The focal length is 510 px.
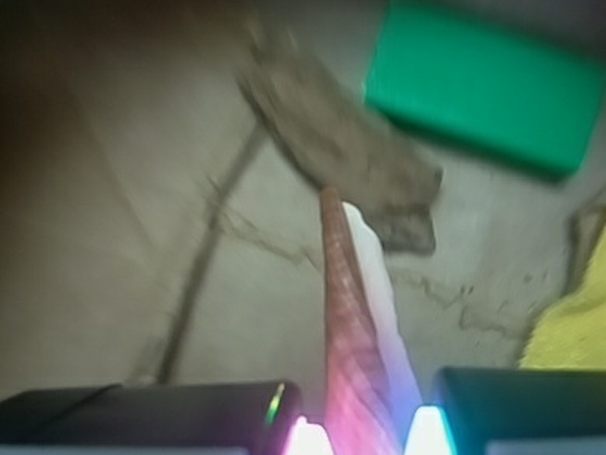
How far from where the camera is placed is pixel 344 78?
5.75 inches

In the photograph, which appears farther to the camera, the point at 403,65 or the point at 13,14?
the point at 13,14

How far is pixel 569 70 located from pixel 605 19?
2.0cm

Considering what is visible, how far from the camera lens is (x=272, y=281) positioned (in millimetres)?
147

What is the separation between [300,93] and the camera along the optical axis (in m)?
0.130

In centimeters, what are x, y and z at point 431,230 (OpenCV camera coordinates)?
(3.5, 0.1, 14.1)

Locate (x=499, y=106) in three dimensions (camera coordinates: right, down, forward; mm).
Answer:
(51, -32, 131)

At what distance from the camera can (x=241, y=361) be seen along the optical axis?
145 mm

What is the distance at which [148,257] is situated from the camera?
0.148 metres

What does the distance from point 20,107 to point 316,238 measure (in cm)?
9.6

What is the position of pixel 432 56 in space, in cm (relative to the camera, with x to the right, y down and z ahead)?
(3.4, -4.5, 13.3)

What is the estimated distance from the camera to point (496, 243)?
0.466 ft

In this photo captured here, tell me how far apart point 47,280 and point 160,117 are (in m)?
0.057

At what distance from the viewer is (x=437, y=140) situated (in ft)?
0.470

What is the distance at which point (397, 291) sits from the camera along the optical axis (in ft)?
0.461

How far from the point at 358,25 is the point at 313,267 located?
0.071 m

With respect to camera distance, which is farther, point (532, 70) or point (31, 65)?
point (31, 65)

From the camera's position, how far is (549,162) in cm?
12.9

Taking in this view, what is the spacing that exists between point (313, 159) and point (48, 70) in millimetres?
86

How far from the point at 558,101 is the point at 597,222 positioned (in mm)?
34
